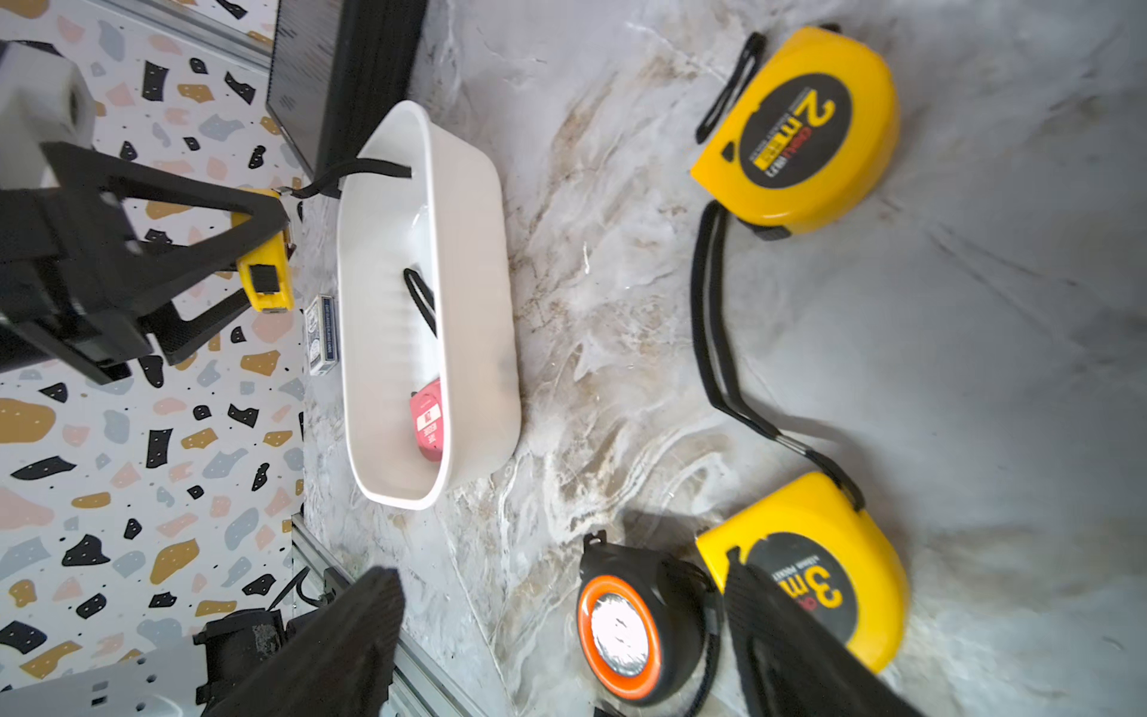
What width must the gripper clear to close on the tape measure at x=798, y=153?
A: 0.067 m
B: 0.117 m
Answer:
A: 0.067 m
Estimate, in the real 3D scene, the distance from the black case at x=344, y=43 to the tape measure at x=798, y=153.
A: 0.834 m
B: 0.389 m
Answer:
B: 0.389 m
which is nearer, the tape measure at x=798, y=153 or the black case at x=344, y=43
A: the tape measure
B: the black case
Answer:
A: the tape measure
